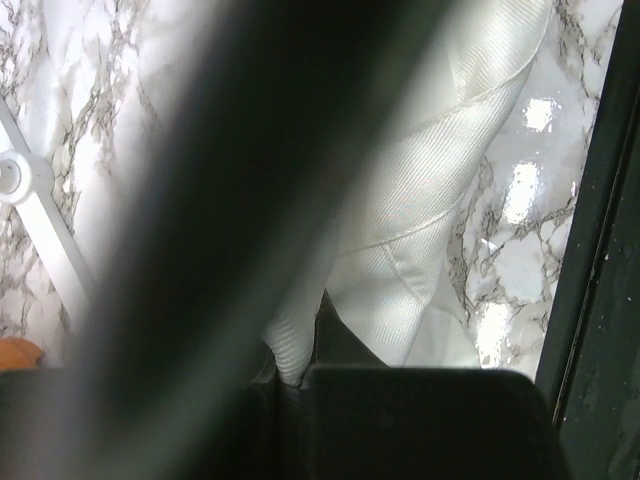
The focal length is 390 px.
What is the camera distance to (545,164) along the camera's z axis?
0.324 meters

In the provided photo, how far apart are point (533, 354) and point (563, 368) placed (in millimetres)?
27

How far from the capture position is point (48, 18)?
42.6 centimetres

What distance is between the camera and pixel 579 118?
31.8 centimetres

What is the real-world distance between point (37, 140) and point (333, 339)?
19.12 inches

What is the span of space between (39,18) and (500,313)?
56.6cm

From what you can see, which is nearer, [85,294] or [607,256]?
[607,256]

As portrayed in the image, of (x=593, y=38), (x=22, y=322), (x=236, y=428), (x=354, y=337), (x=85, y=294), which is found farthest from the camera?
(x=22, y=322)

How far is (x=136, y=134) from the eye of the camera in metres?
0.403

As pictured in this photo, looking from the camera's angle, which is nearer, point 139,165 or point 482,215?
point 482,215

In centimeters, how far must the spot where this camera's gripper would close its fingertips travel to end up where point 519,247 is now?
24.9

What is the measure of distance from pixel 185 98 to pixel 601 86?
1.225 ft

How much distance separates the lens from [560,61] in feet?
1.053

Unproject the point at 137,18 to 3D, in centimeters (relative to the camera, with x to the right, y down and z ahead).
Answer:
(-19.3, -23.5, 40.3)

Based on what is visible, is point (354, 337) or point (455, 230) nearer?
point (354, 337)

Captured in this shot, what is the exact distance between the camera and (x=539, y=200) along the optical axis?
0.325 m

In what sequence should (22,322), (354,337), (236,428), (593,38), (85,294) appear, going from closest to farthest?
(236,428) < (354,337) < (593,38) < (85,294) < (22,322)

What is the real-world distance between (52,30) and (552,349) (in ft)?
1.949

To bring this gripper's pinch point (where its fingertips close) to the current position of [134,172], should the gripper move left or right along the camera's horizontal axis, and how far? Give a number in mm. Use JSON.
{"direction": "left", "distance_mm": 189}

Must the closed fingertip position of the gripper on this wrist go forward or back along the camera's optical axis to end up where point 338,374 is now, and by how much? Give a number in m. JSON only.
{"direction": "back", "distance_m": 0.117}

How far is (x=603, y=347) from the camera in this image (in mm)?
316

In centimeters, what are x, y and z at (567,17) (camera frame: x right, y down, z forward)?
(20.2, -18.8, 32.0)

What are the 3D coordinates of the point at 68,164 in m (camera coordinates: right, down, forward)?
(-0.276, -0.087, 0.421)

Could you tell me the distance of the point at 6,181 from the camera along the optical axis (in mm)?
393

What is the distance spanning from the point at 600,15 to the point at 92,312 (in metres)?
0.536

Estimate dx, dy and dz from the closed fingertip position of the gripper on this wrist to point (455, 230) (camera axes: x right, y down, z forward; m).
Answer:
(0.121, -0.031, 0.190)

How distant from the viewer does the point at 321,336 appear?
0.092 meters
